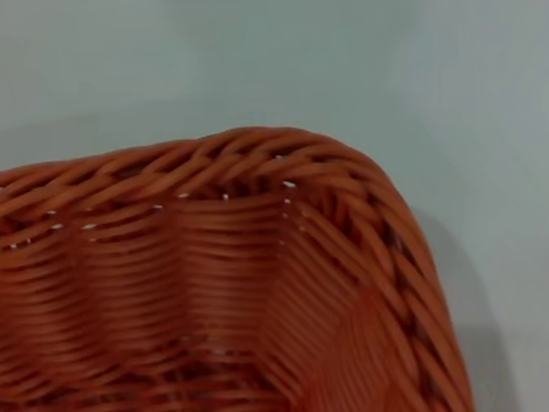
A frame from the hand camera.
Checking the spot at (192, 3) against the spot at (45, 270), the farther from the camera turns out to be the spot at (192, 3).
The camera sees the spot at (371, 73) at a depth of 12.1 inches.
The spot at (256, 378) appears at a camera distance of 9.8 inches.
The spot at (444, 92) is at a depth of 12.0 inches.
